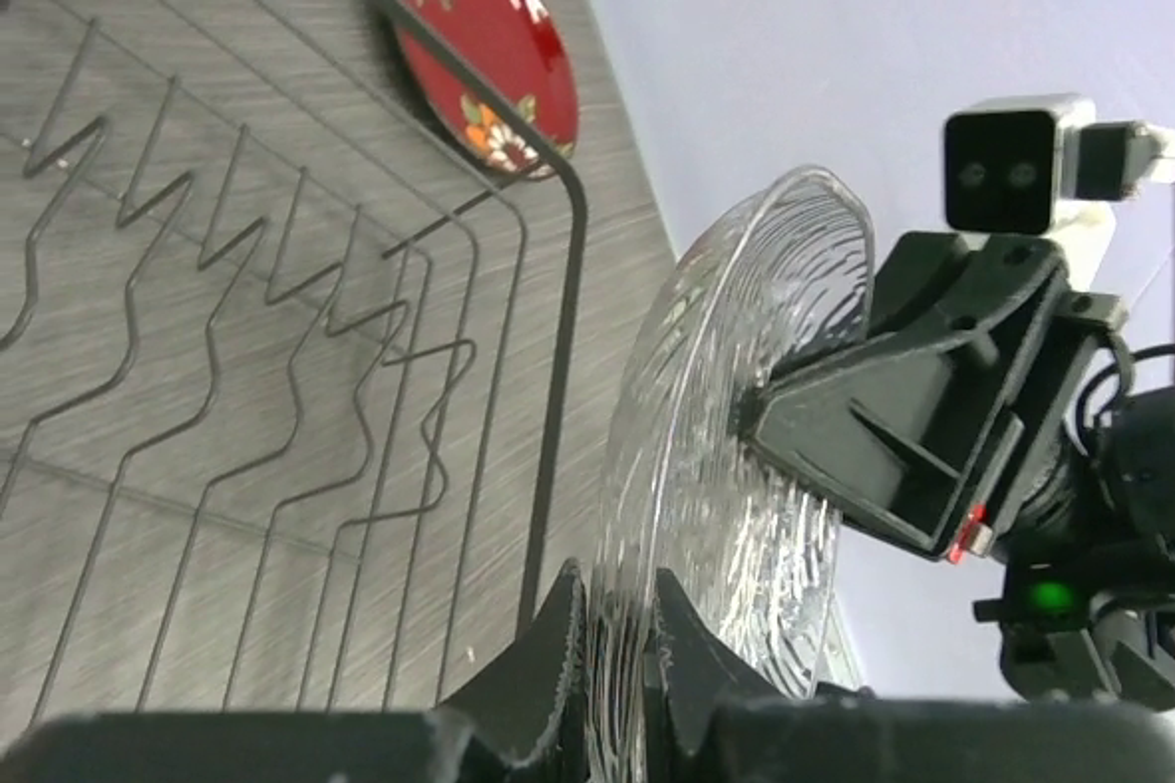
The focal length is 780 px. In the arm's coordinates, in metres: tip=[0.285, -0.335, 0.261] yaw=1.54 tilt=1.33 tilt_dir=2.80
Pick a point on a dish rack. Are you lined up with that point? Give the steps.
Dish rack: pixel (275, 468)
Spot straight below the gripper: (117, 647)
Gap right in the image ≈ 0.049 m
Gap up in the image ≈ 0.084 m
Image right, in the arm's axes = (cos(yaw), sin(yaw)) = (cos(1.54), sin(1.54)) = (0.031, 1.000)
Image up, in the arm's axes = (-sin(yaw), cos(yaw)) = (-1.000, 0.031)
Move = gap right × image right + gap up × image up = 0.049 × (0.031, 1.000) + 0.084 × (-1.000, 0.031) = (-0.082, 0.052) m
Goal = tip + move = (0.285, -0.335) + (-0.082, 0.052) = (0.203, -0.283) m
Length of the move = √((-0.082)² + 0.052²) = 0.097 m
Lined up (within 0.02 m)? 0.097 ≥ 0.02, so no
